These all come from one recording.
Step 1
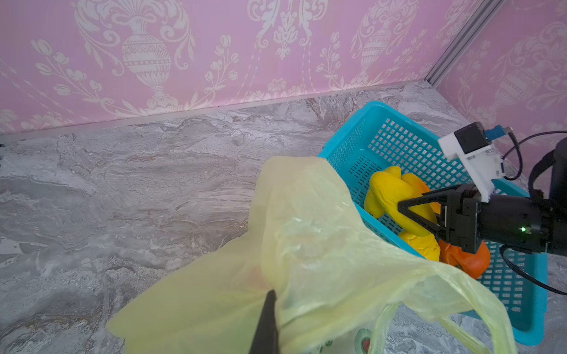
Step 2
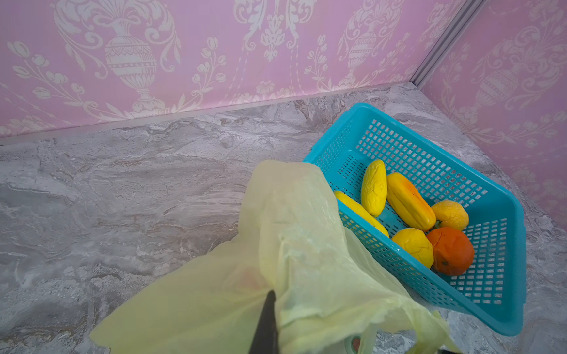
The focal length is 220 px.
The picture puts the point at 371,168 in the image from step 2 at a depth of 47.5 cm.
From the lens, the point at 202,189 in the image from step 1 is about 41.7 cm away.
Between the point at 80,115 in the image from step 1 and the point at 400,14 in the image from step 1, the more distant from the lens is the point at 400,14 in the image from step 1.
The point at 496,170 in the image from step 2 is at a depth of 61.5 cm.
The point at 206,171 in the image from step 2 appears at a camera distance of 44.0 cm.
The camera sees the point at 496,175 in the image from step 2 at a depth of 60.4 cm.
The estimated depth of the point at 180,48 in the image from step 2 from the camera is 42.4 cm.
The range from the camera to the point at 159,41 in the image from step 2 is 40.0 cm.
